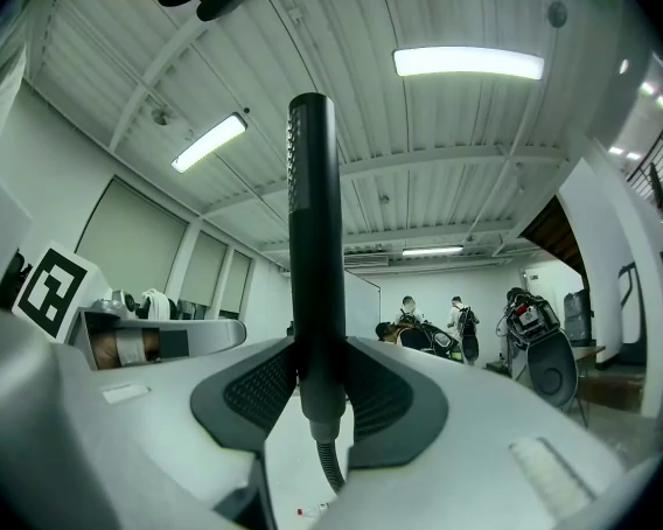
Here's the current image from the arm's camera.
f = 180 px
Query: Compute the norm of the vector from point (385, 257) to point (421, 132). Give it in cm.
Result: About 281.9 cm.
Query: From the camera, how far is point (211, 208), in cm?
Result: It's roughly 262.3 cm from the lens.
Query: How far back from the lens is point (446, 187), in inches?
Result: I'd estimate 80.4 in.
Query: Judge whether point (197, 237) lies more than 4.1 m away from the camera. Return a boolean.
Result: false
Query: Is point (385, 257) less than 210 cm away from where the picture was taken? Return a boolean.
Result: false
